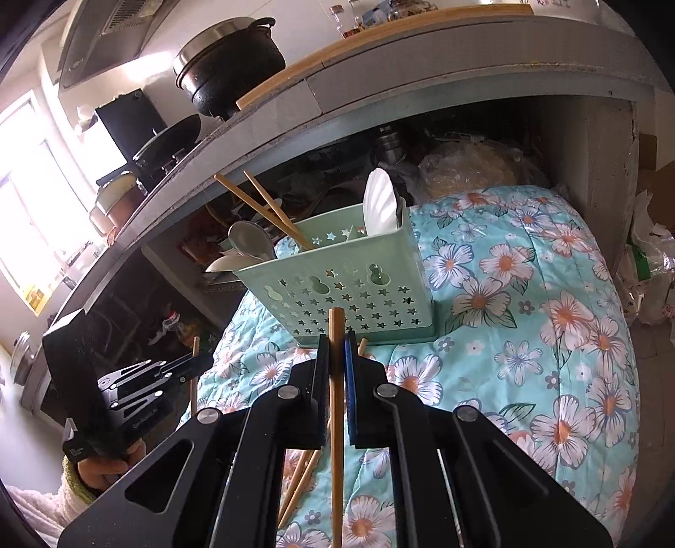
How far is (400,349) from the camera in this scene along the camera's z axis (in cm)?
26.0

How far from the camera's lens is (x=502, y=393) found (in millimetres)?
171

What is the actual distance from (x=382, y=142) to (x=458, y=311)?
0.625 m

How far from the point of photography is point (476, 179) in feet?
1.248

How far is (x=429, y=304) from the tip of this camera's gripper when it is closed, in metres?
0.141

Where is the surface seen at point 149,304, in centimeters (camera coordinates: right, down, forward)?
(-111.5, 15.4, 126.9)

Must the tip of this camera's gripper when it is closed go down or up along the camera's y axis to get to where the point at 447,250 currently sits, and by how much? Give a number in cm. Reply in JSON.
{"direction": "up", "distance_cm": 7.4}

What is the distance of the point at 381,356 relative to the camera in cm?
26.5

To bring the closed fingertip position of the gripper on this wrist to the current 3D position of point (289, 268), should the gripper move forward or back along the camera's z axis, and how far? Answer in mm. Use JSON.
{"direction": "forward", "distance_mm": 105}

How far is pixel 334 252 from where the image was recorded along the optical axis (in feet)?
0.680

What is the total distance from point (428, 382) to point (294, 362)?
165mm

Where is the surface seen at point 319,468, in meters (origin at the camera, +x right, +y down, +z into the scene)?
(-0.015, 0.188, 0.206)

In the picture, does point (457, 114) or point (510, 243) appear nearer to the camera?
point (510, 243)

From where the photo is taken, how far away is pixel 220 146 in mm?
369

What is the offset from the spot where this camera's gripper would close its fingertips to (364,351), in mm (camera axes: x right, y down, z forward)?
(32, 45, 151)

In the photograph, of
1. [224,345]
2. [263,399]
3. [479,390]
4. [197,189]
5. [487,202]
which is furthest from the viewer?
[197,189]

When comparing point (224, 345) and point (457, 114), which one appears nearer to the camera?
point (224, 345)

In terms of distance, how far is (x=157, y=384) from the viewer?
164mm

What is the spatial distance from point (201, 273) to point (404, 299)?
3.469ft

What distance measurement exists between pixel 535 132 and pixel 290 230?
633 mm

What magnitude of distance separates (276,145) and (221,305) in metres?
0.985

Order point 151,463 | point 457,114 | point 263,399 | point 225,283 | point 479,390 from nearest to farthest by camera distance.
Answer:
point 151,463 → point 263,399 → point 479,390 → point 457,114 → point 225,283

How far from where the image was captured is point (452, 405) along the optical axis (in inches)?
7.46

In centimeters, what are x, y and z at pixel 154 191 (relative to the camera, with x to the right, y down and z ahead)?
(-45.0, -21.9, 50.8)

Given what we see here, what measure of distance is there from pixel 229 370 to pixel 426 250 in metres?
0.337

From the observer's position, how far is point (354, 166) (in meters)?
0.786

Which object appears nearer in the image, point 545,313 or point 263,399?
point 263,399
